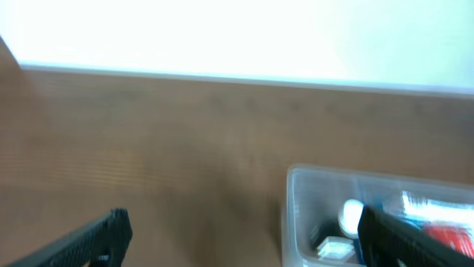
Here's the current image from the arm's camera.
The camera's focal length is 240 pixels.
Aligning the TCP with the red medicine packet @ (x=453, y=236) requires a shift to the right.
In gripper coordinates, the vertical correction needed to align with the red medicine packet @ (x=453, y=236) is 19.2 centimetres down.
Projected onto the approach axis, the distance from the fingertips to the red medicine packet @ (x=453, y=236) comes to 15.8 centimetres.
